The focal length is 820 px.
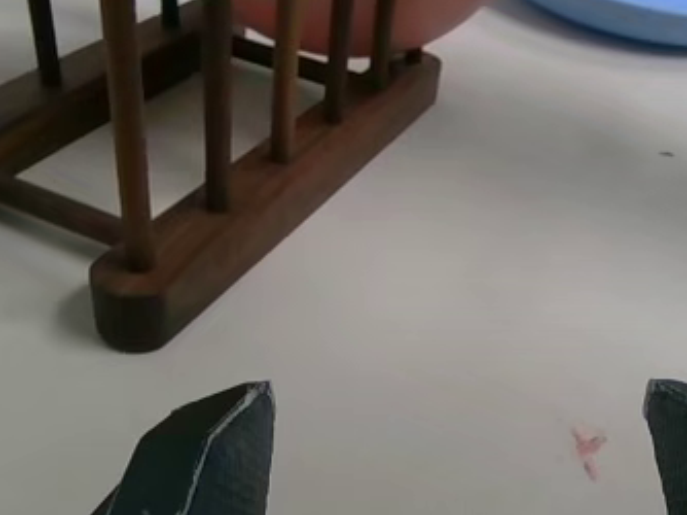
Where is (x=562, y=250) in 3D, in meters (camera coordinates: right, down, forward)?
(0.079, -0.002, 0.292)

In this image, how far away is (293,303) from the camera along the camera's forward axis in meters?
0.252

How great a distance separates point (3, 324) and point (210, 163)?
75mm

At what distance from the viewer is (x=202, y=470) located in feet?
0.248

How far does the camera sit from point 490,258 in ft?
0.929

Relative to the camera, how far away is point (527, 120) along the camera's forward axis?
1.236ft

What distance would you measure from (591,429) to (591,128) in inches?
7.77

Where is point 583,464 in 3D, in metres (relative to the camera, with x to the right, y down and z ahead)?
(0.063, 0.054, 0.206)

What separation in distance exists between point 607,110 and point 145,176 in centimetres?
25.9

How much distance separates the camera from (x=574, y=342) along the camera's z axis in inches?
9.79

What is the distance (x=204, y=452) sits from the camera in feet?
0.255

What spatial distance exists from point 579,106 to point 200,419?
347 mm

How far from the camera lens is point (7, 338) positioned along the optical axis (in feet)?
0.744

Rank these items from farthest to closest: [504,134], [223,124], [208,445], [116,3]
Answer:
[504,134] → [223,124] → [116,3] → [208,445]

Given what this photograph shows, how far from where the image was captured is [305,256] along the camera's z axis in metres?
0.274

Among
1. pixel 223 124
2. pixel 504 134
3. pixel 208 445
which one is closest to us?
pixel 208 445

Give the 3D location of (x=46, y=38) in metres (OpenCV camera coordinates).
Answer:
(-0.107, -0.078, 0.307)

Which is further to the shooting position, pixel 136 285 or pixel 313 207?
pixel 313 207

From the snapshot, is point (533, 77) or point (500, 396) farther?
point (533, 77)

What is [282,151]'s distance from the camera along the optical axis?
0.281m

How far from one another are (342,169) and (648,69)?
22.7cm

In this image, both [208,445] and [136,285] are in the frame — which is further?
[136,285]

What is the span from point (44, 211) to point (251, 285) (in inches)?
2.72
